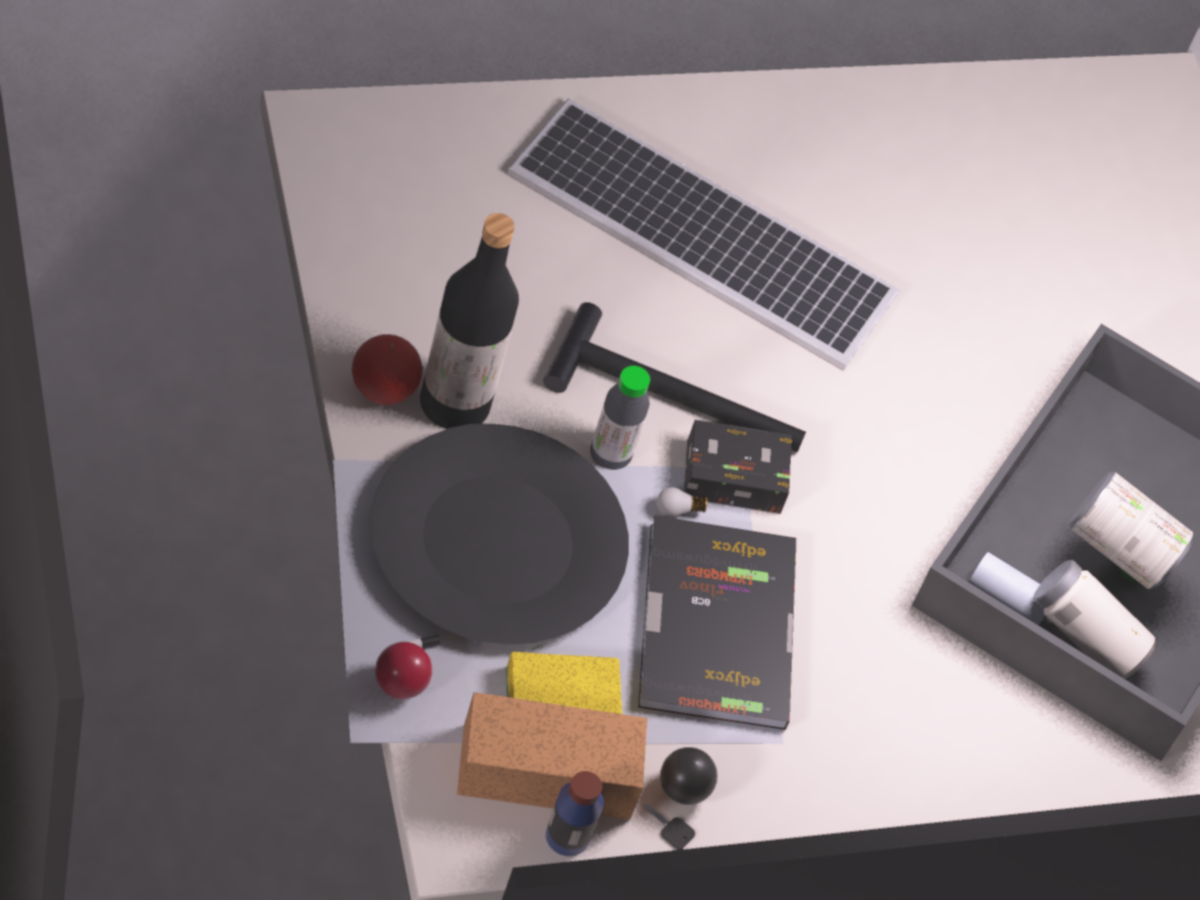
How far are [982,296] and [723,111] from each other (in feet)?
1.207

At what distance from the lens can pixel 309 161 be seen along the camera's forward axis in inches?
139.43

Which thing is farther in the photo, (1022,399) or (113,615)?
(113,615)

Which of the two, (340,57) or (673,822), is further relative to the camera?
(340,57)

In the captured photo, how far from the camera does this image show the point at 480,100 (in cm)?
363.5

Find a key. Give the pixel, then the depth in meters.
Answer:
(673, 829), 3.151 meters

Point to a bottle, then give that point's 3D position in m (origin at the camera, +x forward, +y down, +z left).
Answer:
[621,420], at (3.309, -0.030, -0.022)

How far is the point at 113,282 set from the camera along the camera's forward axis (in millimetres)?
4250

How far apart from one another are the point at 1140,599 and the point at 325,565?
3.694 ft

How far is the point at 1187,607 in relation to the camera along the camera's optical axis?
11.195ft

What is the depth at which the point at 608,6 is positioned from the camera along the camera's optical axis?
468.6cm

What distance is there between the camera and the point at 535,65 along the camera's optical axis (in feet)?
15.082

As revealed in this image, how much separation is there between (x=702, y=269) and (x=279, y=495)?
0.817 m

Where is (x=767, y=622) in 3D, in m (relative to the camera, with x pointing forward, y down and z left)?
(3.288, 0.175, -0.170)

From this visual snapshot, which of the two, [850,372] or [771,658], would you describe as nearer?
[771,658]

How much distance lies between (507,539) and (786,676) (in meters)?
0.317

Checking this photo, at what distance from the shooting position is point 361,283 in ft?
11.353

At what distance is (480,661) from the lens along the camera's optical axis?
3221 millimetres

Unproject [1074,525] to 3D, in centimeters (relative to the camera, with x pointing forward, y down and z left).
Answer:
(332.6, 7.8, -48.8)
